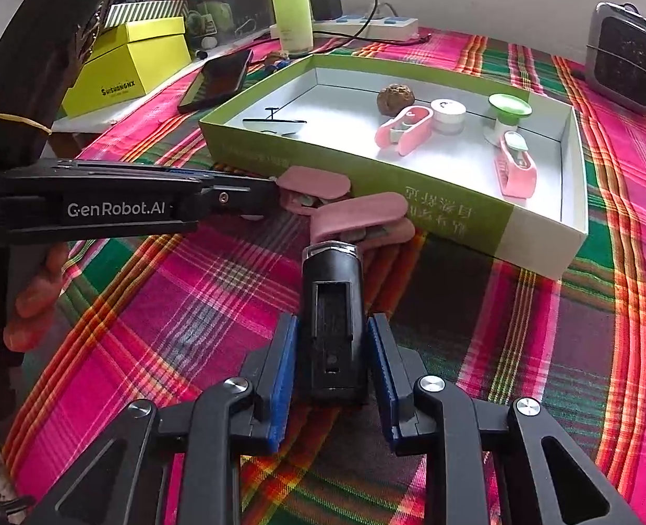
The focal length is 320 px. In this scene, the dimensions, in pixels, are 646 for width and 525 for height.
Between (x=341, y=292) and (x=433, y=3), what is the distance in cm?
63.1

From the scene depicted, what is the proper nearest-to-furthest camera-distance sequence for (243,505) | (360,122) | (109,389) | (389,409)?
(389,409)
(243,505)
(109,389)
(360,122)

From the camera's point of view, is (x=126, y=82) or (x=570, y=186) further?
(x=126, y=82)

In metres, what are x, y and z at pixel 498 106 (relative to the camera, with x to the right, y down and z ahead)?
(0.118, -0.103, 0.174)

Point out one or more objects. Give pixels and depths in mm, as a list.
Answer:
- green box [435, 201]: 138 mm

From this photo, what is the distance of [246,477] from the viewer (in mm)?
101

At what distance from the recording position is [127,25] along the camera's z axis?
31.0 centimetres

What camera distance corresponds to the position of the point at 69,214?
0.223 feet

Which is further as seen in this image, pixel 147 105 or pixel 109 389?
pixel 147 105

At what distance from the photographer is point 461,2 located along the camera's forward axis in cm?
41.2

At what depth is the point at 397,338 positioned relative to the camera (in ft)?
0.425

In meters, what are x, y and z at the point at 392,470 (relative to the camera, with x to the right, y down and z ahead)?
(0.025, 0.076, 0.097)

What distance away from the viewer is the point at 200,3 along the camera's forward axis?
1.488 feet

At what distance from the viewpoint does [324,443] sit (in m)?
0.108

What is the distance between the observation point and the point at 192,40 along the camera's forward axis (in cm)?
52.7

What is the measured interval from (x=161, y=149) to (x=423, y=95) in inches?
9.56

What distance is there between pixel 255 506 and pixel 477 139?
0.828 ft

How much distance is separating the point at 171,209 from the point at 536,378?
15.4 centimetres
